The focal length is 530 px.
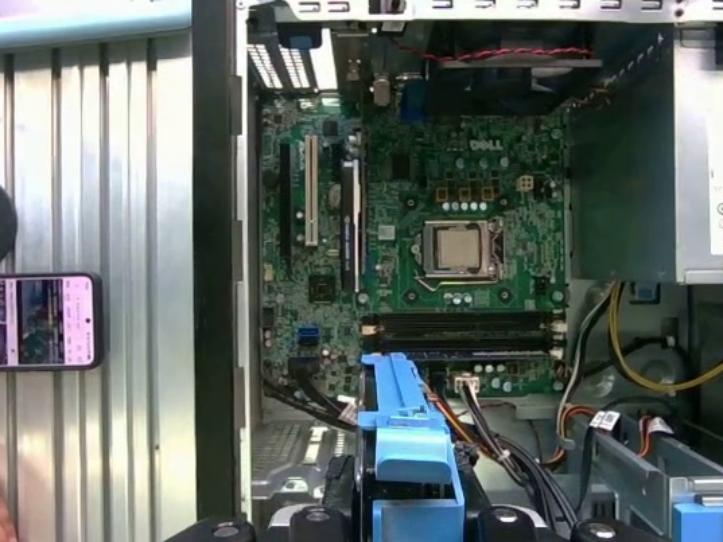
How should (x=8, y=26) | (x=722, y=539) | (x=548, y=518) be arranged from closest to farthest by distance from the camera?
(x=722, y=539) < (x=548, y=518) < (x=8, y=26)

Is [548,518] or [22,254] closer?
[548,518]

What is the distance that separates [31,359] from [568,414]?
1.413 ft

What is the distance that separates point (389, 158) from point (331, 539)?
0.358 m

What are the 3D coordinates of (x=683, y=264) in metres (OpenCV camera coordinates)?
(0.176, -0.004, 0.286)

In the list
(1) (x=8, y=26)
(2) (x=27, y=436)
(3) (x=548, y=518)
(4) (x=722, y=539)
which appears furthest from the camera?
(2) (x=27, y=436)

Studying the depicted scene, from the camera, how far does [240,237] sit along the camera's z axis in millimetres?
276

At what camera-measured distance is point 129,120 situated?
44.6cm

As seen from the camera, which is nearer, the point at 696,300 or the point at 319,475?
the point at 319,475

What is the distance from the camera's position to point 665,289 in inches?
17.18

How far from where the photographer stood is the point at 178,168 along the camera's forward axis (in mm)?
445

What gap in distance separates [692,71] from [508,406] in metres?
0.277

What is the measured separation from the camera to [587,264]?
409mm

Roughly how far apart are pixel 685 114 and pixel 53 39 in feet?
1.488

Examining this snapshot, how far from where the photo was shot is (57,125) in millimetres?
446

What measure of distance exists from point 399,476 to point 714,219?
0.842 ft

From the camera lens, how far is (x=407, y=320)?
422mm

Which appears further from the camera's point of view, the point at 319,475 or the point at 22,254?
the point at 22,254

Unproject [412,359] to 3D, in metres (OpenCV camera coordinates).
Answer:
(0.040, 0.070, 0.417)

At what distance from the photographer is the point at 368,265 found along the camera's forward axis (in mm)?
427

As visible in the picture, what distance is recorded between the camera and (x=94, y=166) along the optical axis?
446 millimetres

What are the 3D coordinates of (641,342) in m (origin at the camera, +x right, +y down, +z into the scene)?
(0.231, 0.059, 0.434)

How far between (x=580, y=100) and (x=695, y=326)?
20.6 cm
